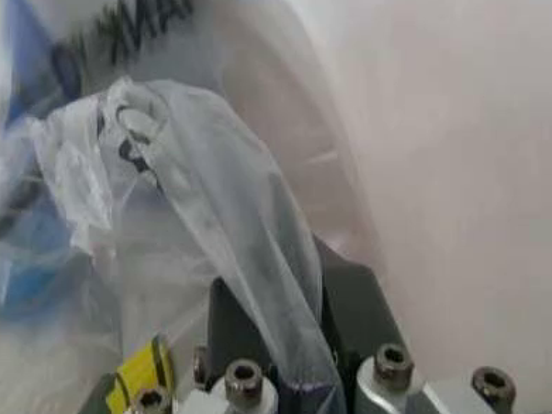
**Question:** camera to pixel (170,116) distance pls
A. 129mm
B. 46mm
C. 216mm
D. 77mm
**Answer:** A.

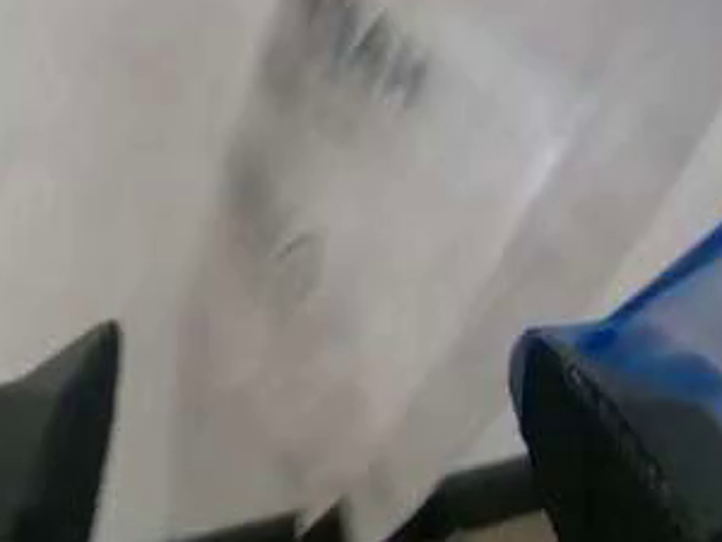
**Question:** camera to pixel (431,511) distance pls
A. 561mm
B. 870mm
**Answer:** A.

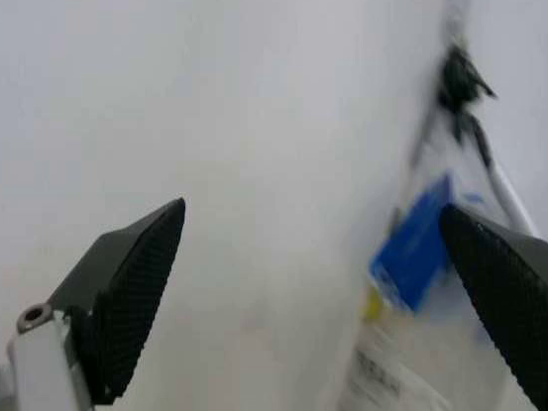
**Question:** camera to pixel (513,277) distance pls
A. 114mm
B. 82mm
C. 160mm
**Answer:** B.

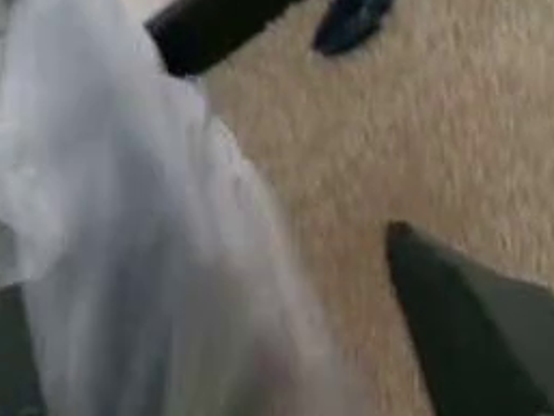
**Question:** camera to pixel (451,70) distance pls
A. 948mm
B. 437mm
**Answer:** B.

